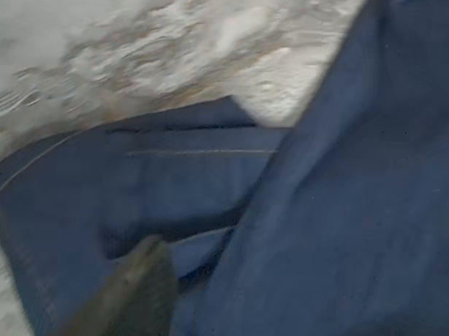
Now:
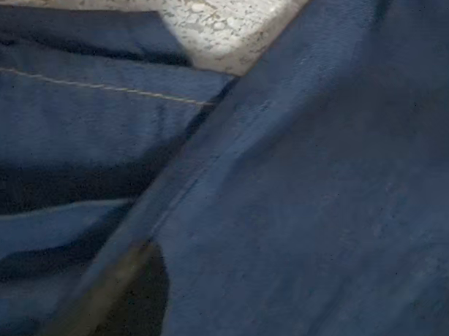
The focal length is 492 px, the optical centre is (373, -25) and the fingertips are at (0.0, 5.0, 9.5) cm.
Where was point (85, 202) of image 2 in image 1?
[202, 234]
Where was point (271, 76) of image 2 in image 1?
[311, 123]
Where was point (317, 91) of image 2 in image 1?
[342, 127]
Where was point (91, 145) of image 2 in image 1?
[206, 196]
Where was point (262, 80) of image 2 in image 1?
[306, 127]
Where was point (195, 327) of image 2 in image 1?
[282, 313]
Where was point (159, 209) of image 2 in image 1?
[248, 230]
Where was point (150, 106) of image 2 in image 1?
[236, 159]
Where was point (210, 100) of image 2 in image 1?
[276, 148]
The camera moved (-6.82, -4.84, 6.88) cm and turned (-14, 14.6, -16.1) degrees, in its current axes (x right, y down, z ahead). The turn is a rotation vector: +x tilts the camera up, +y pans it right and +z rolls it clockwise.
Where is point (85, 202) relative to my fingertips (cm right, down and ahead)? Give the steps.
In image 1: (202, 234)
Lens distortion: small
Without the rotation = (202, 234) rotated by (14, -14.6, 16.1) degrees = (12, 45)
Parallax in y = 45 - 202 = -157 px
Pixels from centre = 45 - (-25) = 70 px
Depth = (focal length * move down - pixels from centre * move ahead) / parallax = (492 * (-4.84) - 70 * 6.88) / (-157) = (-2381.28 - 481.6) / (-157) = -2862.88 / (-157) = 18.2 cm
Right of the camera ~ -10.6 cm
Down from the camera ~ 7.9 cm
From the fingertips = (right, down, depth) - fingertips = (-10.6, 7.9, 18.2) - (0.0, 5.0, 9.5) = (-10.6, 2.9, 8.7) cm
Would closing now pinch that exact spot? no
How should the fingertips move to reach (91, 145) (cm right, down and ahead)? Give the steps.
In image 1: (206, 196)
Lens distortion: small
Without the rotation = (206, 196) rotated by (14, -14.6, 16.1) degrees = (23, 9)
Parallax in y = 9 - 145 = -136 px
Pixels from centre = 9 - (-25) = 34 px
Depth = (focal length * move down - pixels from centre * move ahead) / parallax = (492 * (-4.84) - 34 * 6.88) / (-136) = (-2381.28 - 233.92) / (-136) = -2615.2 / (-136) = 19.2 cm
Right of the camera ~ -11.0 cm
Down from the camera ~ 6.2 cm
From the fingertips = (right, down, depth) - fingertips = (-11.0, 6.2, 19.2) - (0.0, 5.0, 9.5) = (-11.0, 1.2, 9.7) cm
Would closing now pinch that exact spot? no
